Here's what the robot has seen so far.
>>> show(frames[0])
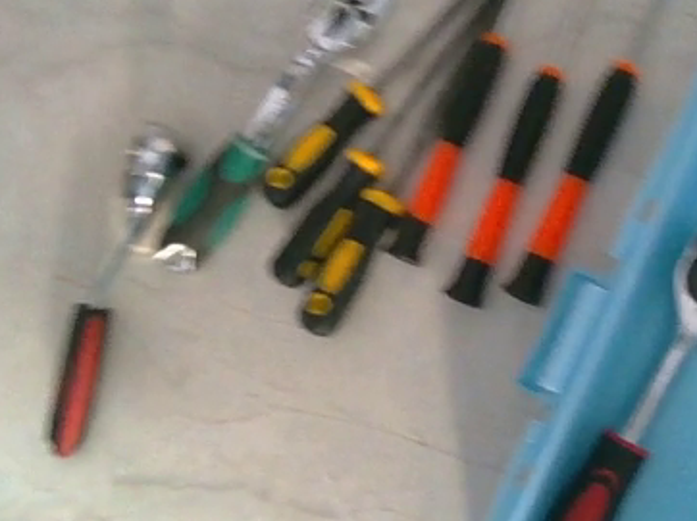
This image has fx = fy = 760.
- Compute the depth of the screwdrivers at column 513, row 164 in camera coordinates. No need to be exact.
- roughly 28 centimetres
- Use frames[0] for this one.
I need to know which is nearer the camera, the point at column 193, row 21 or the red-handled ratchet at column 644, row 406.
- the red-handled ratchet at column 644, row 406
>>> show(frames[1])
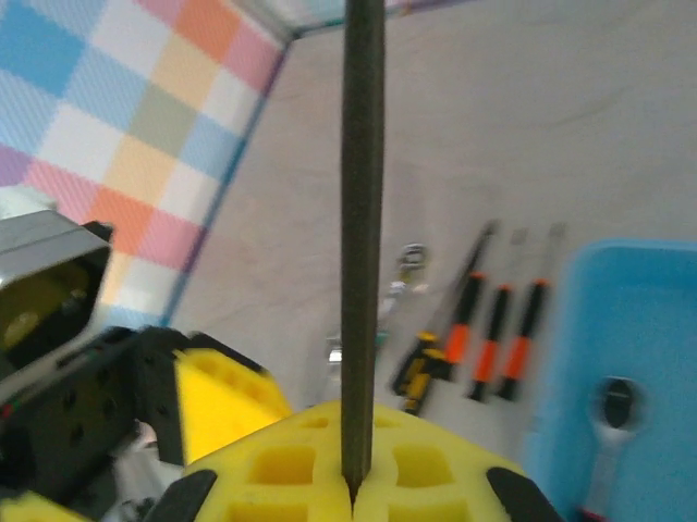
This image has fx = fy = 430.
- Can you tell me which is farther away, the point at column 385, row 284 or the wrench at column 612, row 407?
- the point at column 385, row 284
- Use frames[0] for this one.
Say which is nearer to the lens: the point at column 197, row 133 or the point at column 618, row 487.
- the point at column 618, row 487
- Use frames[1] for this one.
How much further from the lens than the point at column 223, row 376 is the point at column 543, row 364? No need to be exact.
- roughly 13 centimetres
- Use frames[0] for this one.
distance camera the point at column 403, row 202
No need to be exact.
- roughly 30 centimetres
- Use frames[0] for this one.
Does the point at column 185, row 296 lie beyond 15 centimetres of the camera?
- yes
